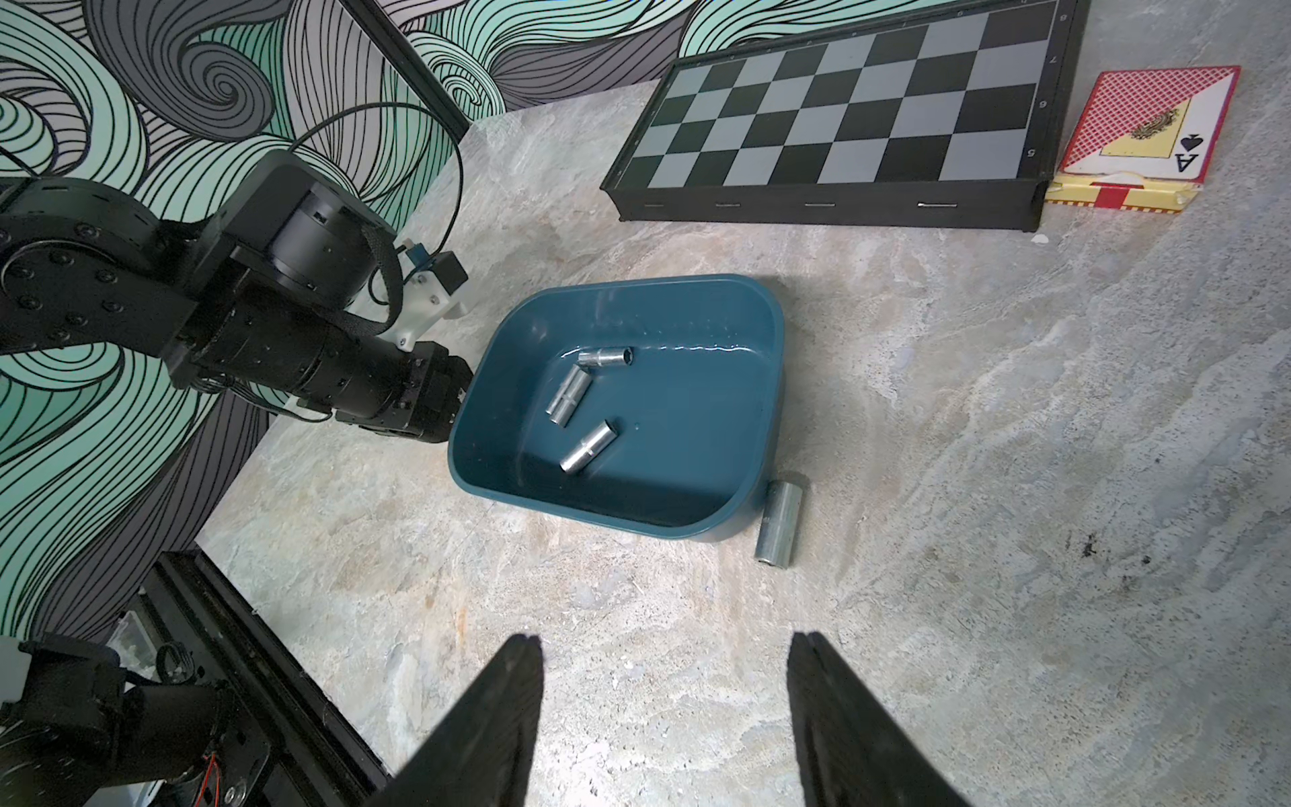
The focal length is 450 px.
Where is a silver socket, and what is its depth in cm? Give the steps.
Pixel: (602, 435)
Edge pixels: (563, 470), (611, 427)
Size in pixels = √((611 − 563)² + (470 − 427)²) = 64 px
True size ≈ 4.8 cm
Distance from the camera = focal length × true size ÷ size in pixels = 450 × 4.8 ÷ 64 = 33.8 cm
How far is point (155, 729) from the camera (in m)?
0.35
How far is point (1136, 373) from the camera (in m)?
0.23
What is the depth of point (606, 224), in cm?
46.2
